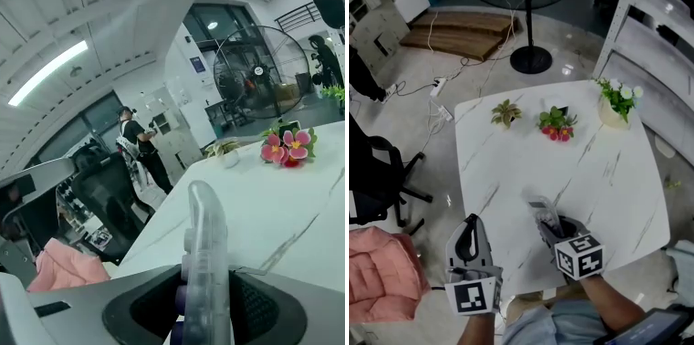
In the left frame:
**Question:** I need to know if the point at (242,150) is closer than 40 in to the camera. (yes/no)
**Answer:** yes

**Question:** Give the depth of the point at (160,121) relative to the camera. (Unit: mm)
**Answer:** 2928 mm

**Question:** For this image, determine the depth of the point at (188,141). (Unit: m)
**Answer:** 3.111 m

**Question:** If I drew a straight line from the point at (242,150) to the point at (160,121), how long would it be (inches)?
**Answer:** 107.5 in

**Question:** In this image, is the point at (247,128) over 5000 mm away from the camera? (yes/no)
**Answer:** no

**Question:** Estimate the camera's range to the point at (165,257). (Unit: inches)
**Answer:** 8.3 in

